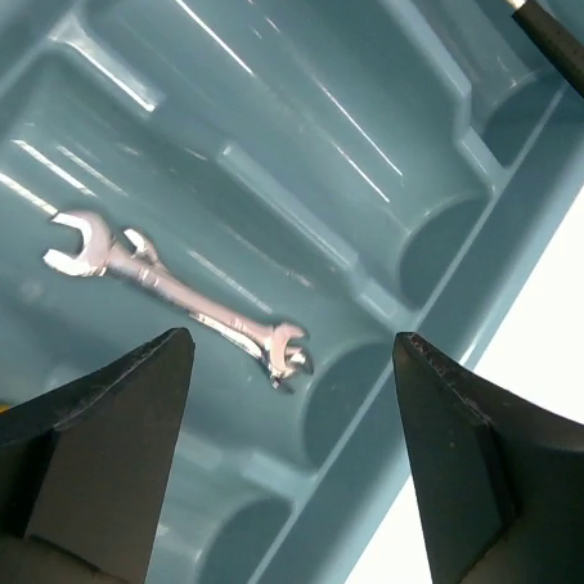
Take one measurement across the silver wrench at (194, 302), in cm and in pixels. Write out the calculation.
Actual span ≈ 16.3 cm
Edges: (82, 243), (312, 365)
Span in the image = √((312 - 82)² + (365 - 243)²) = 260 px
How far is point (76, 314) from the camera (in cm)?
26.8
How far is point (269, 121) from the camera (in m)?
0.302
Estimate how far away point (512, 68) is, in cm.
37.6
